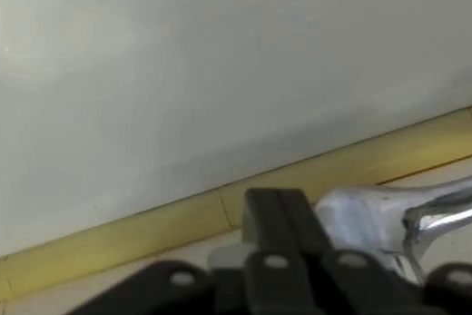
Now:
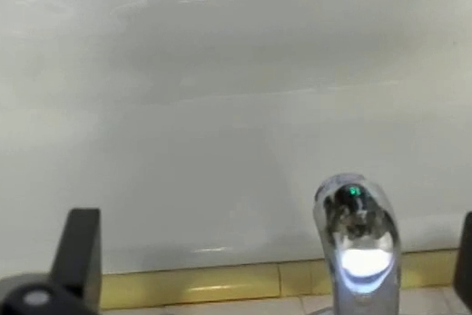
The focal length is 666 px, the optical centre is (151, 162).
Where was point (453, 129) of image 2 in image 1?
out of view
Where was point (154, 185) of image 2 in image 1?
[272, 56]
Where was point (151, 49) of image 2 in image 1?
out of view
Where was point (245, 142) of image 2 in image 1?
out of view
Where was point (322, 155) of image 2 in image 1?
out of view
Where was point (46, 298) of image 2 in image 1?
on the gripper
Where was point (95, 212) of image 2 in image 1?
moved
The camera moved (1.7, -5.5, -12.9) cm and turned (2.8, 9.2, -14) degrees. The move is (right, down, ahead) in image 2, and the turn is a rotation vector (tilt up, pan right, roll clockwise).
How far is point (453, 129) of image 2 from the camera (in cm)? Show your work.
Same point in image 1: out of view, so can't triangulate
Estimated depth ≈ 59.9 cm
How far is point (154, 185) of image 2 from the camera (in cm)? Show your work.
Same point in image 1: (272, 56)
Lens distortion: small
Corrected for the turn = (272, 56) rotated by (-2.8, -9.2, 14) degrees = (182, 109)
Disparity in y = 109 - 185 = -76 px
Pixels from centre = 109 - 162 = -53 px
Depth = (focal length × move down - pixels from centre × move ahead) / disparity = (666 × (-5.5) - (-53) × (-12.9)) / (-76) = (-3663 - 683.7) / (-76) = -4346.7 / (-76) = 57.2 cm
